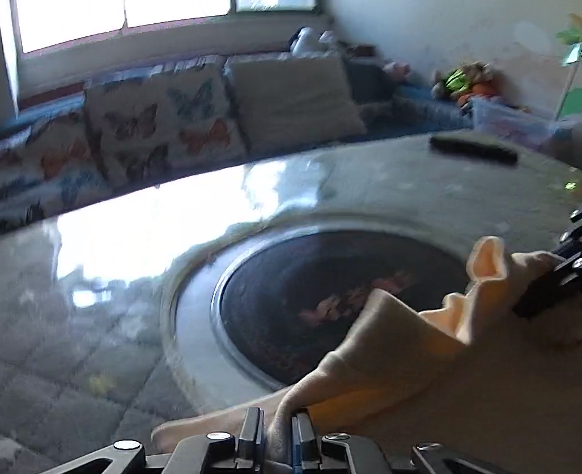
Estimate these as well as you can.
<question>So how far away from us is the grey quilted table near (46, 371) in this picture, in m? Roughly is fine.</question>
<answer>Roughly 0.25 metres</answer>
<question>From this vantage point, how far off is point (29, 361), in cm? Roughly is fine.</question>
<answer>Roughly 26 centimetres</answer>
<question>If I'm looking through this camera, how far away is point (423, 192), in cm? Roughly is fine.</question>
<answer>Roughly 51 centimetres</answer>
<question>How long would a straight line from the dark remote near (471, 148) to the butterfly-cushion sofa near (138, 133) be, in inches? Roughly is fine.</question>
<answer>Roughly 54 inches</answer>
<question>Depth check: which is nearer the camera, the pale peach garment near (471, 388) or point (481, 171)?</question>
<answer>The pale peach garment near (471, 388)</answer>
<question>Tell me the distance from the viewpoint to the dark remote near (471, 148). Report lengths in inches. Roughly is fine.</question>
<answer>Roughly 27 inches</answer>
